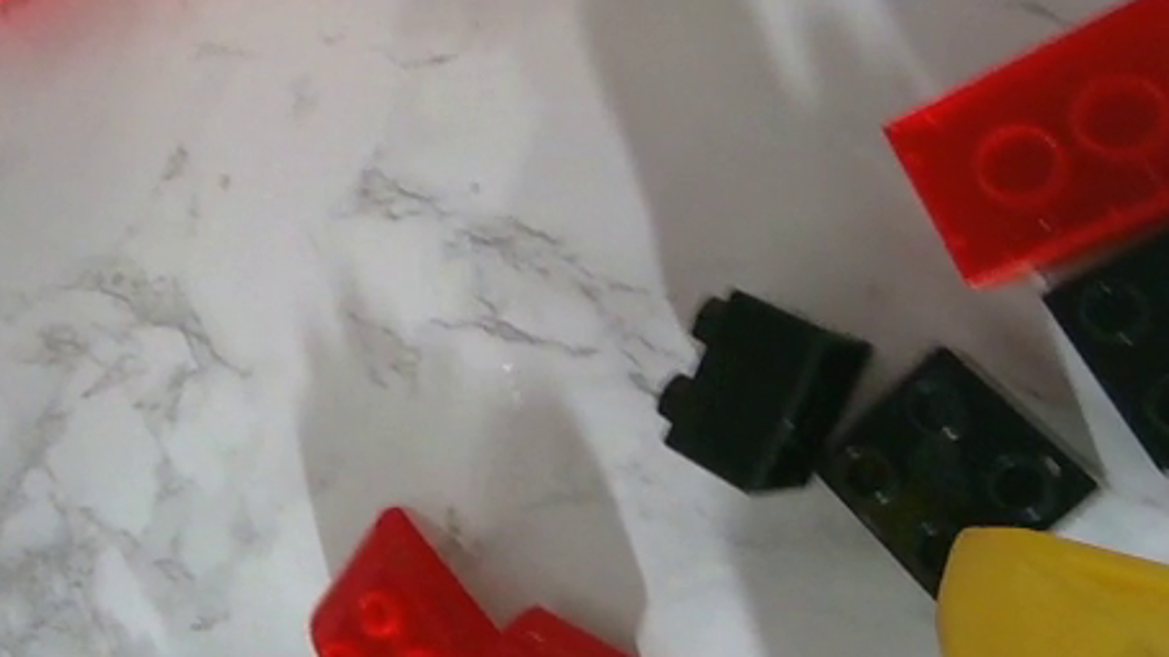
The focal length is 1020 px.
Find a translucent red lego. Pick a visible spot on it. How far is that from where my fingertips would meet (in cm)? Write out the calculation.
Where the fingertips would meet: at (443, 577), depth ≈ 9.3 cm
Translucent red lego: at (1121, 127), depth ≈ 16.0 cm
Forward = object depth − fingertip depth = 16.0 − 9.3 = 6.7 cm
Right of the fingertips ≈ 10.8 cm
Down from the fingertips ≈ -4.5 cm
Straight-line distance = √(forward² + right² + down²) = √(6.7² + 10.8² + (-4.5)²) = 13.5 cm
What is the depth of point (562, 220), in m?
0.24
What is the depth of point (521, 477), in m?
0.24
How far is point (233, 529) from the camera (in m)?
0.29
